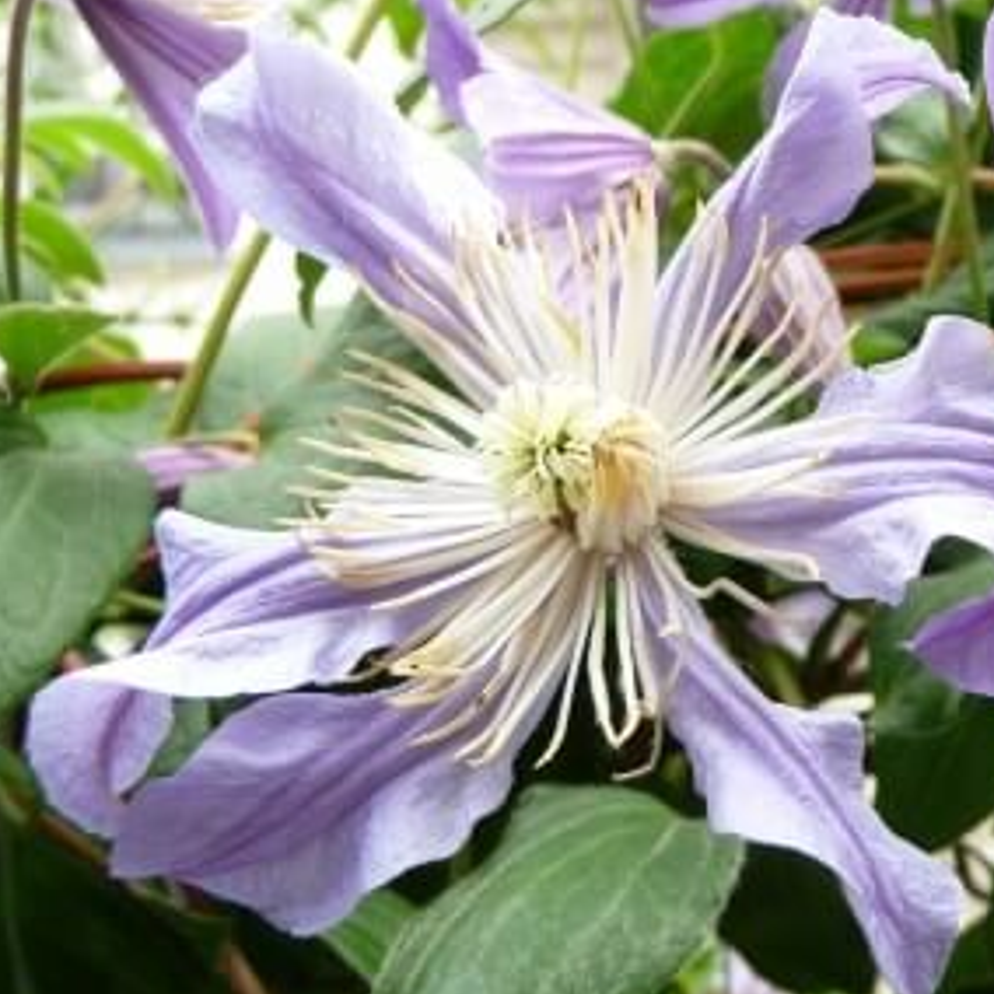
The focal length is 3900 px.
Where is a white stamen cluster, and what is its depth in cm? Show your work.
Pixel: (561, 467)
Opposite edges: (428, 733), (715, 236)
Size in pixels = √((715 − 428)² + (733 − 236)²) = 574 px
Actual size ≈ 5.3 cm
Distance from the camera = focal length × actual size / size in pixels = 3900 × 5.3 / 574 = 36.0 cm
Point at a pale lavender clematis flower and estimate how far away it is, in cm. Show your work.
Pixel: (547, 519)
Opposite edges: (64, 803), (957, 320)
Size in pixels = √((957 − 64)² + (803 − 320)²) = 1015 px
Actual size ≈ 9.3 cm
Distance from the camera = focal length × actual size / size in pixels = 3900 × 9.3 / 1015 = 35.7 cm
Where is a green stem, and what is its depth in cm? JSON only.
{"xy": [15, 96], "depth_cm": 39.2}
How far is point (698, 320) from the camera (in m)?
0.36
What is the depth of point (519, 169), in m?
0.38
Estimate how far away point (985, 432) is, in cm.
33.5
